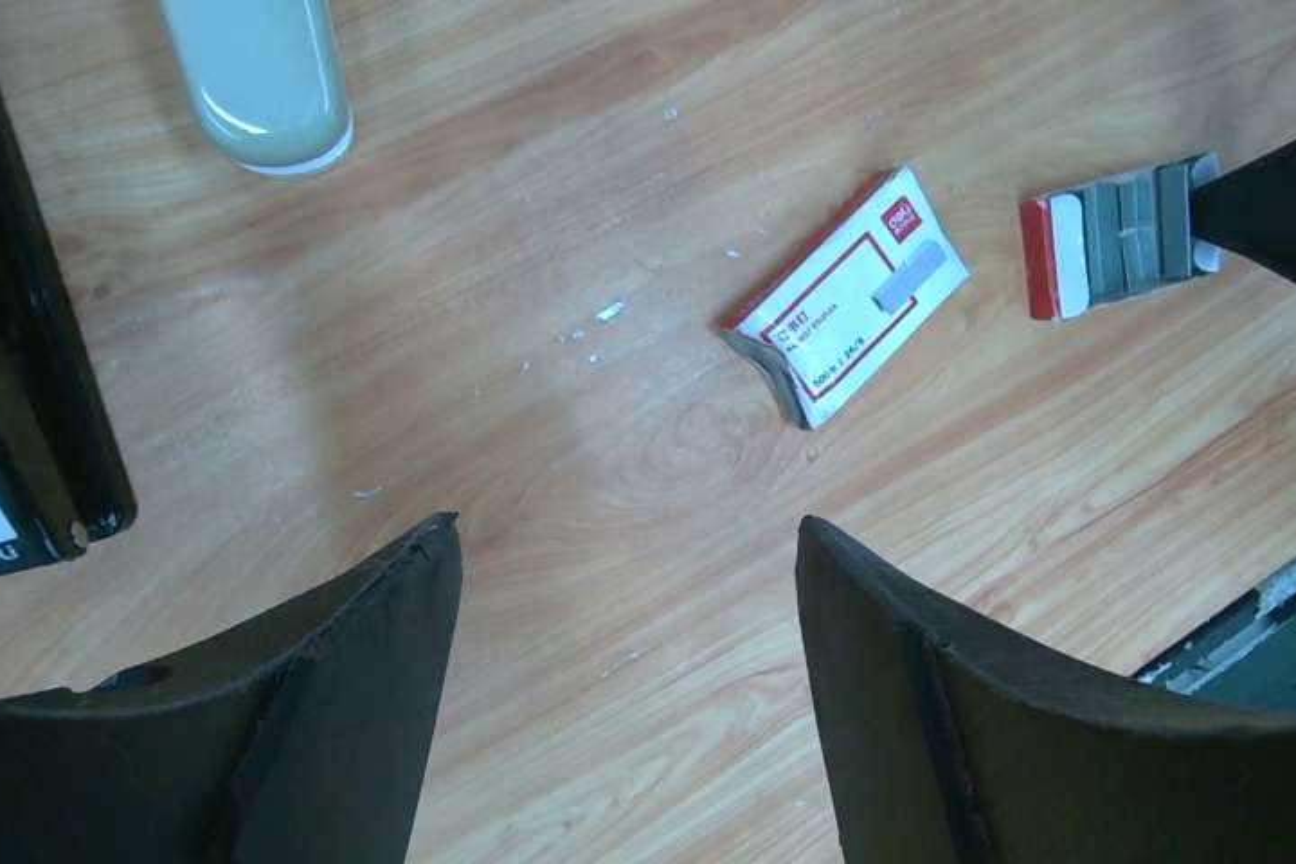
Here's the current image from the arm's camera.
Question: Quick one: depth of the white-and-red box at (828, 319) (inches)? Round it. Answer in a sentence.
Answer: Seen from the camera, the white-and-red box at (828, 319) lies at a depth of 8 inches.

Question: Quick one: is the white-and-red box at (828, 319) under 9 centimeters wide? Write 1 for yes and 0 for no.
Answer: 1

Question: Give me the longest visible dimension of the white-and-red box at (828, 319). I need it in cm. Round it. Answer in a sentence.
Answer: From one end to the other, the white-and-red box at (828, 319) is roughly 7 centimeters.

